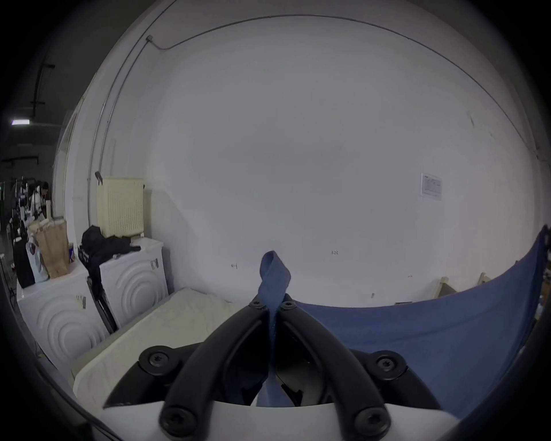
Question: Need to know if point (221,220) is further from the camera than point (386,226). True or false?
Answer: True.

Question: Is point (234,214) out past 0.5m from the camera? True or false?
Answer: True.

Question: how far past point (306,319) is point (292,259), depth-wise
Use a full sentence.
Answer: From the camera, point (292,259) is more distant than point (306,319) by 0.915m.

